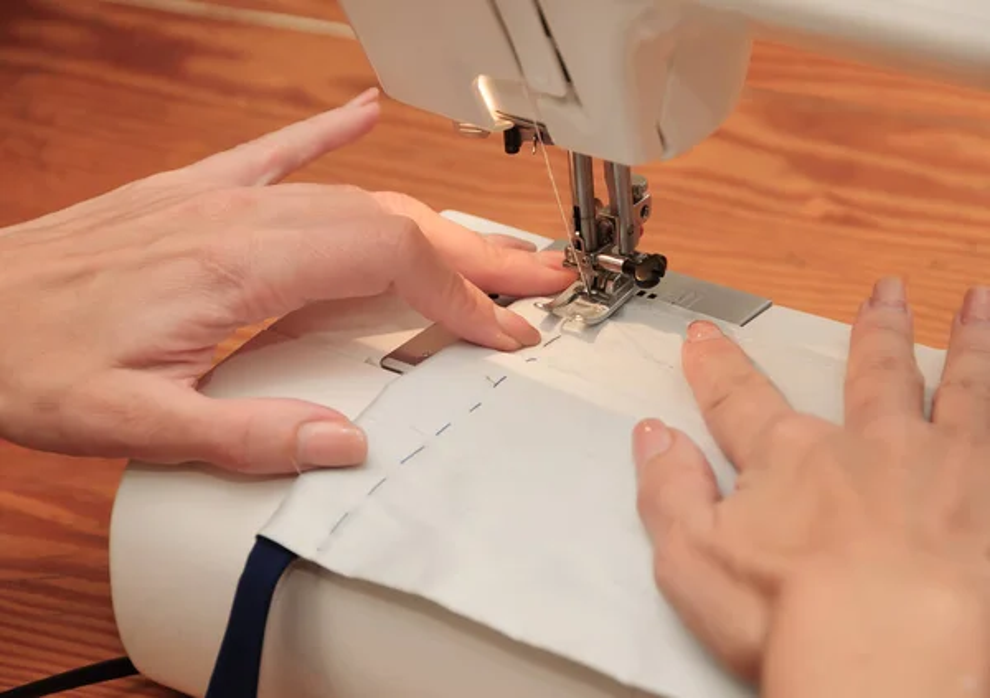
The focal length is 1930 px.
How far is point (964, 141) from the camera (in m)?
0.651
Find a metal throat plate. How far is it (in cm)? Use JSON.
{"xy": [662, 294], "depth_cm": 51.5}
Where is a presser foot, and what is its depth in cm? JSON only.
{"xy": [589, 302], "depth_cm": 50.6}
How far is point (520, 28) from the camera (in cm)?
44.8
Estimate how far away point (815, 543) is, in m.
0.402
